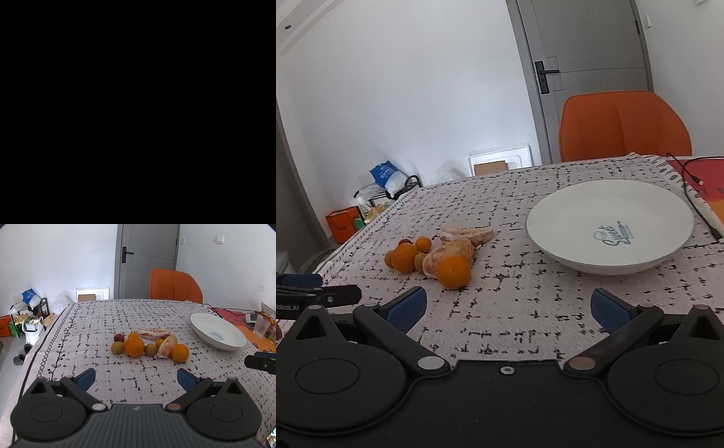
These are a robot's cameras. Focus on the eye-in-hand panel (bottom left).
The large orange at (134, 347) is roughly 4.1 centimeters across.
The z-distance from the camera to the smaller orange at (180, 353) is 23.9 centimeters.
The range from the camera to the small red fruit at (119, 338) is 28.1 centimeters.
